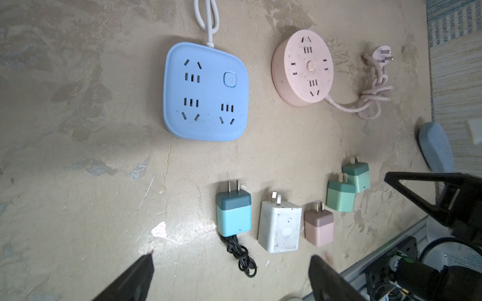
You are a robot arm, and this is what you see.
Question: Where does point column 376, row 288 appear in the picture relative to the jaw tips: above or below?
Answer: Below.

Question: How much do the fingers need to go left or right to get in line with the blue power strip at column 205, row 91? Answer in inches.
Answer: Left: 1.1 inches.

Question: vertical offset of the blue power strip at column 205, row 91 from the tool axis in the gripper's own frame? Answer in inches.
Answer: Up: 2.2 inches.

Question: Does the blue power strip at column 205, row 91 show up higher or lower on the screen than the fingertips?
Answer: Higher.

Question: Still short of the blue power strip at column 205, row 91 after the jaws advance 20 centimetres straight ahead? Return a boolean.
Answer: False

